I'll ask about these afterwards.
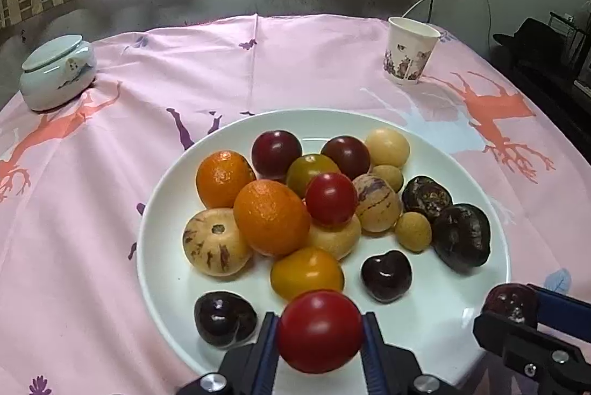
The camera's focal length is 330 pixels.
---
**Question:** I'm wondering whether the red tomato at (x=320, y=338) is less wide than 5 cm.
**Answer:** yes

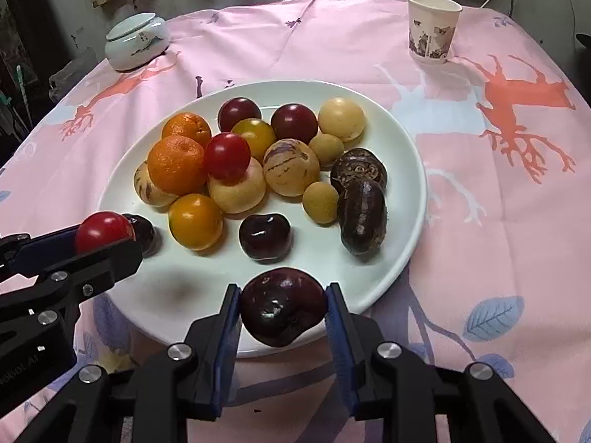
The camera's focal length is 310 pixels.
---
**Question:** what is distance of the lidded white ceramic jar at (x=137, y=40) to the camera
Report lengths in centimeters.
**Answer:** about 45.6 cm

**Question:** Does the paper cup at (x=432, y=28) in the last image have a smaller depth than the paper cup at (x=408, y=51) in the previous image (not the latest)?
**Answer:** yes

